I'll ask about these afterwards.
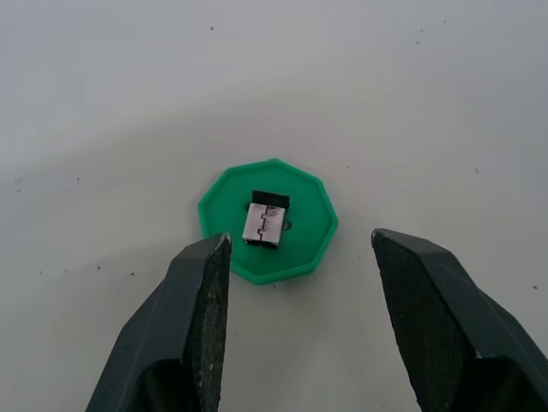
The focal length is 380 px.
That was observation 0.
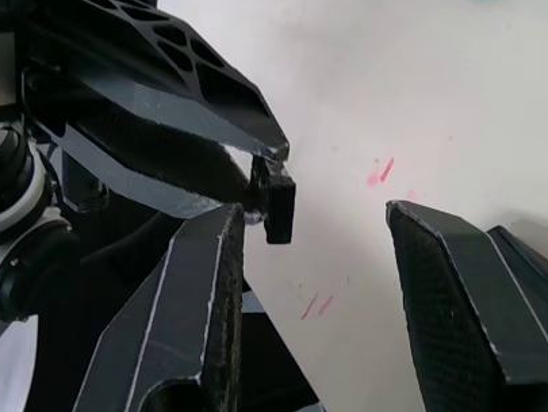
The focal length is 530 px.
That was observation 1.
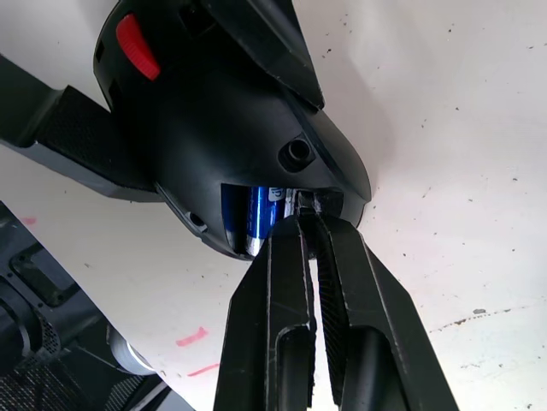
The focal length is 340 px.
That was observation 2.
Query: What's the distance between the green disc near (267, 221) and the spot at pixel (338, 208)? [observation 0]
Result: 1.1 inches
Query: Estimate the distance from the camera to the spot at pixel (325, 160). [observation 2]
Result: 3.6 inches
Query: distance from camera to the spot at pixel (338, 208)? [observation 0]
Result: 5.5 inches
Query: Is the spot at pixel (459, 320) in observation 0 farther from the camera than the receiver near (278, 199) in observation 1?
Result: no
